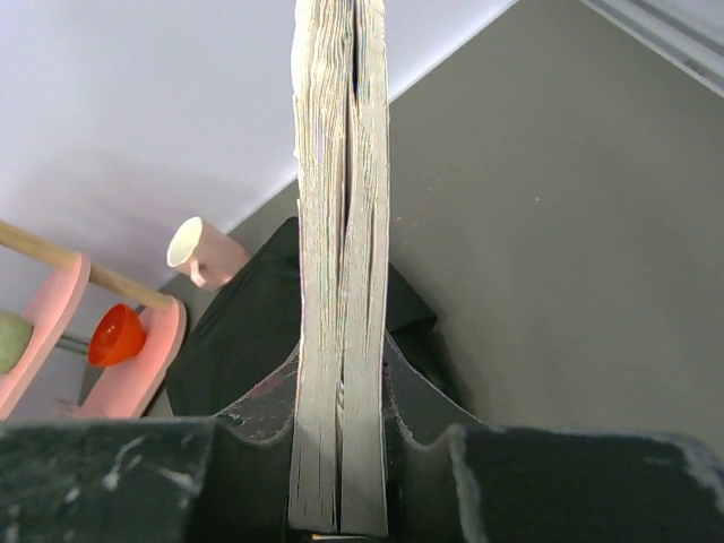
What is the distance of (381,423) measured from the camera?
3.11 inches

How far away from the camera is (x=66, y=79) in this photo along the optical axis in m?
0.613

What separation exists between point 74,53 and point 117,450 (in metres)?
0.740

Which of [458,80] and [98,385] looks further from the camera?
[98,385]

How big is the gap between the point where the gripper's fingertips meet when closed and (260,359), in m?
0.375

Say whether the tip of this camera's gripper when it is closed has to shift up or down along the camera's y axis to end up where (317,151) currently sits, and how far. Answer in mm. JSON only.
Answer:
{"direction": "up", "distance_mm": 45}

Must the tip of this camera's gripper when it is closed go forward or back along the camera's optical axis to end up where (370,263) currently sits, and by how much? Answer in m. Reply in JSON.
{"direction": "back", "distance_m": 0.062}

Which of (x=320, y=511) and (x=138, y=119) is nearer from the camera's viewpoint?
(x=320, y=511)

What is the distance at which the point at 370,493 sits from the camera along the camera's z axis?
81mm

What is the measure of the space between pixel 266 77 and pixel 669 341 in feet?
1.990

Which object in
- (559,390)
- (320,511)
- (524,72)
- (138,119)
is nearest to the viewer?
(320,511)

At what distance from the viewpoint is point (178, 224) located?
0.835 meters

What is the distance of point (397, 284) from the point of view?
460mm

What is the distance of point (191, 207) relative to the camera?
2.662 ft

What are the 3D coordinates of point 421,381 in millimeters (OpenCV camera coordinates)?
(13, 23, 97)

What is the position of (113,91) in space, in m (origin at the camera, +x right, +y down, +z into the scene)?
(-0.360, -0.267, 0.636)

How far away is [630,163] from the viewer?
0.407 metres

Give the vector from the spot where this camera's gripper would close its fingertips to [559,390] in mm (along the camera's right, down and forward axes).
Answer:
(164, 74, 209)

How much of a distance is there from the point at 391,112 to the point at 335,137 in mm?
632

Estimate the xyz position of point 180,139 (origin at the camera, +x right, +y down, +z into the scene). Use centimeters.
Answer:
(-29.2, -21.8, 70.9)

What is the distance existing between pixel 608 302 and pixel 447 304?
0.150m

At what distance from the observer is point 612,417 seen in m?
0.327

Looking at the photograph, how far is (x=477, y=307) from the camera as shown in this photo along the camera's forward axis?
1.435 feet

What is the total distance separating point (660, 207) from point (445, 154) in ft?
0.852

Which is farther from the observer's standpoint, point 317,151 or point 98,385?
point 98,385

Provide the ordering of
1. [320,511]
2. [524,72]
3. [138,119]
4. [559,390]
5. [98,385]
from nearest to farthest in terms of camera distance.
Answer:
[320,511] < [559,390] < [524,72] < [138,119] < [98,385]

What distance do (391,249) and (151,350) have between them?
1.543ft
